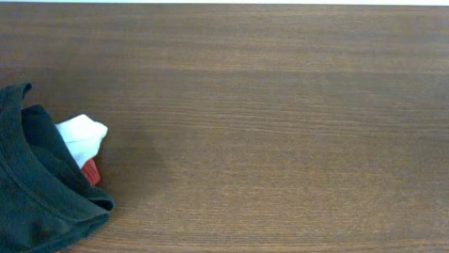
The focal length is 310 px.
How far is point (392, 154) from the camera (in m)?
0.370
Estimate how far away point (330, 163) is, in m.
0.366
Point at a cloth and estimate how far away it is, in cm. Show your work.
Pixel: (83, 133)
Opposite edges: (75, 116), (96, 155)
Apparent span = √((96 − 75)² + (155 − 116)²) = 44 px
Physical span ≈ 5.0 cm
Depth = focal length × physical span ÷ apparent span = 310 × 5.0 ÷ 44 = 35.2 cm
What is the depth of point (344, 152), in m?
0.372
